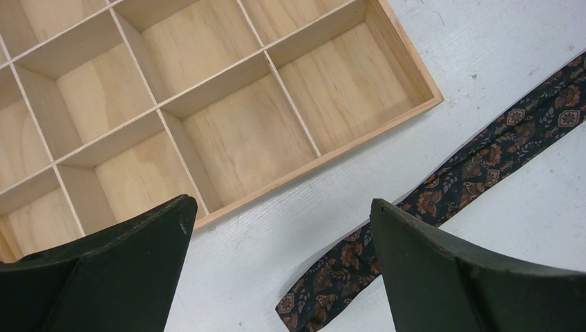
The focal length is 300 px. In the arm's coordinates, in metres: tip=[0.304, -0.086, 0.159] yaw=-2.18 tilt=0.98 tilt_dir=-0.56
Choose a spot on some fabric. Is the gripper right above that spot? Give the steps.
Fabric: at (548, 113)
Going straight down, the gripper lands at: (299, 200)
Error right in the picture ≈ 0.234 m
Error up in the picture ≈ 0.082 m
Picture right, in the arm's axes = (cos(yaw), sin(yaw)) = (cos(-2.18), sin(-2.18)) = (-0.572, -0.820)
Picture up, in the arm's axes = (-sin(yaw), cos(yaw)) = (0.820, -0.572)
Move = error right · picture right + error up · picture up = 0.234 · (-0.572, -0.820) + 0.082 · (0.820, -0.572) = (-0.067, -0.239) m
Target = tip + move = (0.304, -0.086) + (-0.067, -0.239) = (0.237, -0.325) m
Length of the move = √((-0.067)² + (-0.239)²) = 0.248 m
Lined up (within 0.02 m)? 0.248 ≥ 0.02, so no
